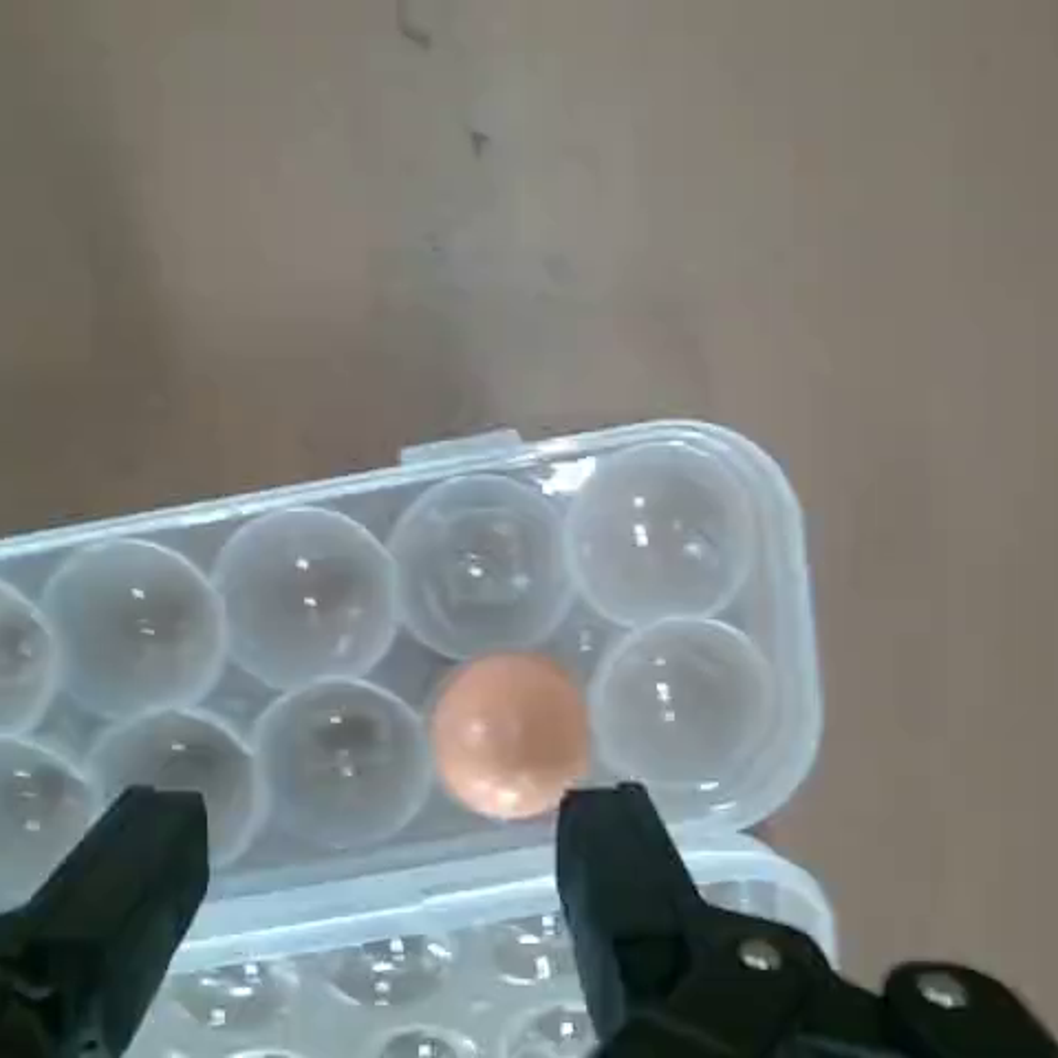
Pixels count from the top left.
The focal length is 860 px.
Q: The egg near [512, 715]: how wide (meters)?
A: Maybe 0.041 m.
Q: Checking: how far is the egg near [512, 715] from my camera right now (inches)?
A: The camera is 8.4 in from the egg near [512, 715].
